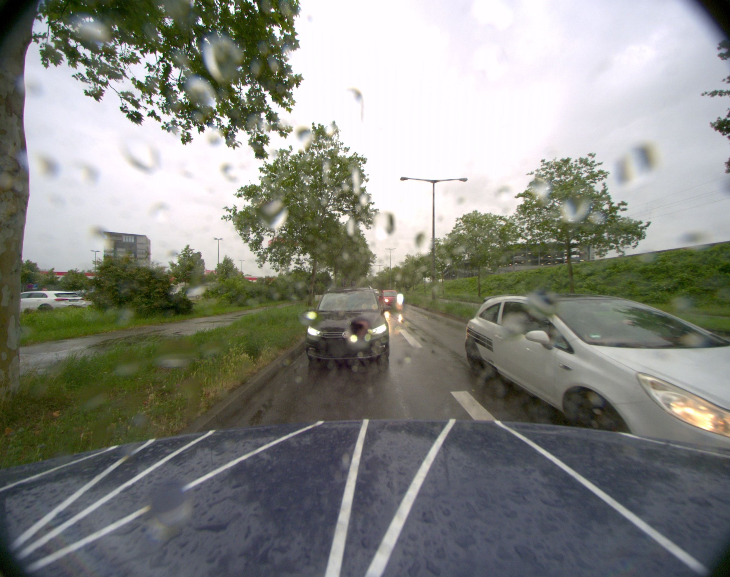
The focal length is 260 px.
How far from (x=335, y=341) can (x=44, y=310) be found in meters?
17.7

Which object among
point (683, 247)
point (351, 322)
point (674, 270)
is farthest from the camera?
point (683, 247)

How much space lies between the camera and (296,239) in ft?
51.2

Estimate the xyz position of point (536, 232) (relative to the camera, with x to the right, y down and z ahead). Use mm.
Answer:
(13639, -4746, 20526)

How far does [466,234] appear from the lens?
102 feet

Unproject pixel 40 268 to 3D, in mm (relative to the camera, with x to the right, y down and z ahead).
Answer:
(-42661, -2939, 33593)

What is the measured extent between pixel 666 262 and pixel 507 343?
36.0 metres

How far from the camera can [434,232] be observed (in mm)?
19978

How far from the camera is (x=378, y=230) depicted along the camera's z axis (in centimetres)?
1798

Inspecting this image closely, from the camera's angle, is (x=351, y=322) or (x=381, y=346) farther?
(x=351, y=322)

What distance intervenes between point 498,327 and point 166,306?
16459 mm

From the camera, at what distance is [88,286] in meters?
65.4

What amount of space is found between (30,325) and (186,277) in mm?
18629

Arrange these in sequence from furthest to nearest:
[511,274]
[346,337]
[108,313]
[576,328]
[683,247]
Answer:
[511,274] > [683,247] > [108,313] > [346,337] > [576,328]

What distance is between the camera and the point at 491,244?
2989 cm

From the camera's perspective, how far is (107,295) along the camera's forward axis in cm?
1226

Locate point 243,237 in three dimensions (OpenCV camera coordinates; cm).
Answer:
(-653, -285, 1356)

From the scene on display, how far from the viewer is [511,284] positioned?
50.2m

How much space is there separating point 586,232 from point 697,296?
40.9 ft

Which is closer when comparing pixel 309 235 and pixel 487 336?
pixel 487 336

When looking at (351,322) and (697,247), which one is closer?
(351,322)

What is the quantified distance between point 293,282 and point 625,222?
3301 cm

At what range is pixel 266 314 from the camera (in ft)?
36.7
